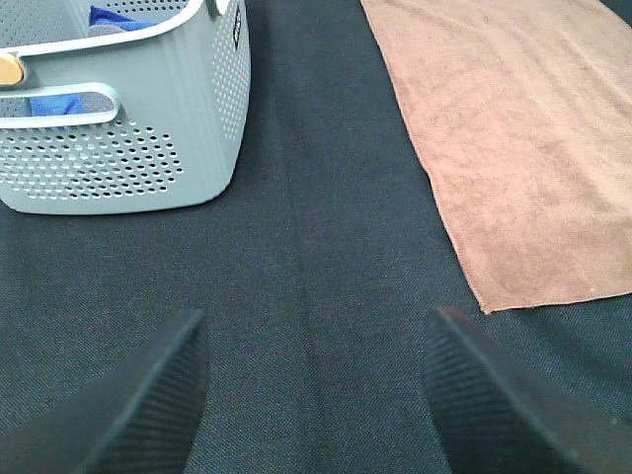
Query: Identify whether the grey basket at 129,129 is left or right of the gripper in the image.
Result: left
Query: What's the distance from my viewpoint to the grey basket at 129,129? Roughly is fine. Say it as you would aloud.
Result: fifteen inches
